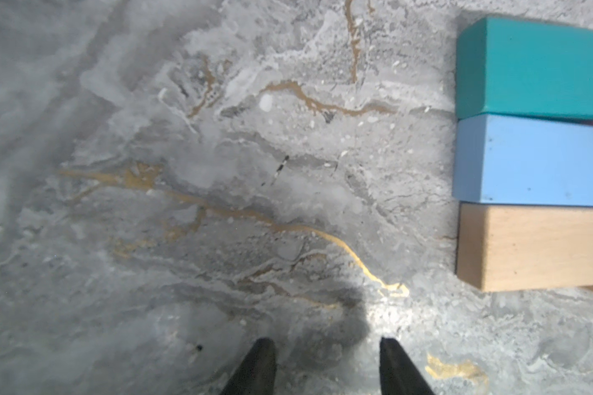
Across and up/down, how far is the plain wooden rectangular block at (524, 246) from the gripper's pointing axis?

To line the gripper up with the plain wooden rectangular block at (524, 246) in its own frame, it should move 7.1 cm right and 2.8 cm up.

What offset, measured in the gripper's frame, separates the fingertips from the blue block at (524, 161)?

Shift 6.9 cm right, 5.4 cm up and 3.0 cm forward.

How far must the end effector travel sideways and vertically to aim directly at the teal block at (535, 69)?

It needs 7.2 cm right and 8.2 cm up.

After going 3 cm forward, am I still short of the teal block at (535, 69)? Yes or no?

Yes.

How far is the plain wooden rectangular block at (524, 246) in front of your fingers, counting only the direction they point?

The plain wooden rectangular block at (524, 246): 2.0 cm.

